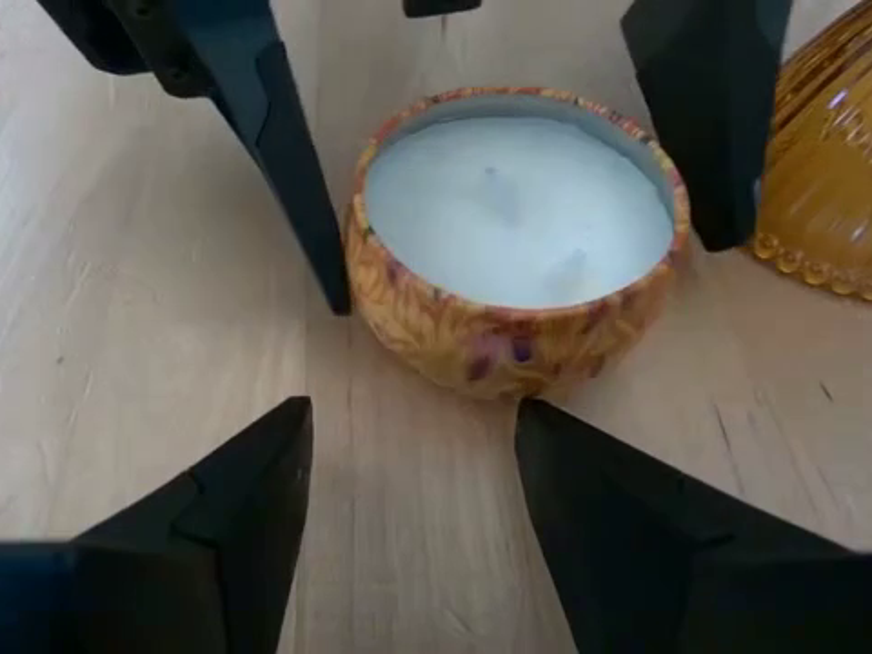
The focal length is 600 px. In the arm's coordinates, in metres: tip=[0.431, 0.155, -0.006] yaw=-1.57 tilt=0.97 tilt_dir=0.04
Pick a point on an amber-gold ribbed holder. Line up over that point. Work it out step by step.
Amber-gold ribbed holder: at (869, 153)
Going straight down, the gripper lands at: (424, 447)
Offset right in the image ≈ 0.097 m
Offset up in the image ≈ 0.054 m
Image right, in the arm's axes = (cos(yaw), sin(yaw)) = (cos(-1.57), sin(-1.57)) = (0.001, -1.000)
Image up, in the arm's axes = (-sin(yaw), cos(yaw)) = (1.000, 0.001)
Move = offset right × image right + offset up × image up = 0.097 × (0.001, -1.000) + 0.054 × (1.000, 0.001) = (0.054, -0.097) m
New position = tip + move = (0.431, 0.155) + (0.054, -0.097) = (0.485, 0.058) m
Distance to move = √(0.054² + (-0.097)²) = 0.111 m
Lined up already (within 0.02 m)? 0.111 ≥ 0.02, so no
